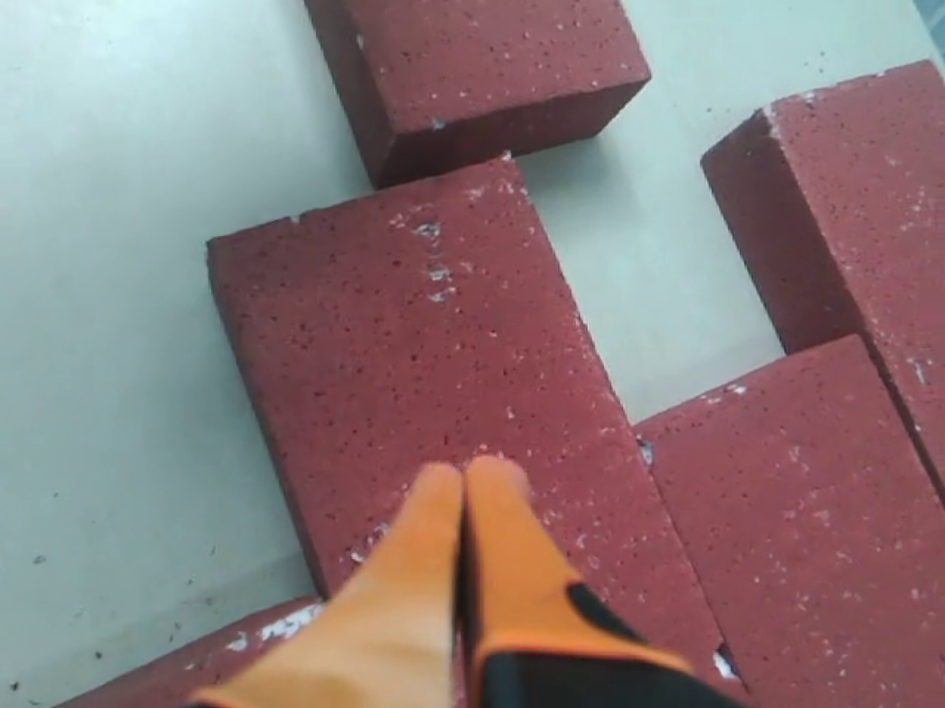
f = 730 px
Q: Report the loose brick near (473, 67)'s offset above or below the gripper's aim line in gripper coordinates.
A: Up: 6.6 centimeters
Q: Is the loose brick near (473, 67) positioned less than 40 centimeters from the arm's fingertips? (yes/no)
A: Yes
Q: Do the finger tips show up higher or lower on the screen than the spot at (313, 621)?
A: Higher
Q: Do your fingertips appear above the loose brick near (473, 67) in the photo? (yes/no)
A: No
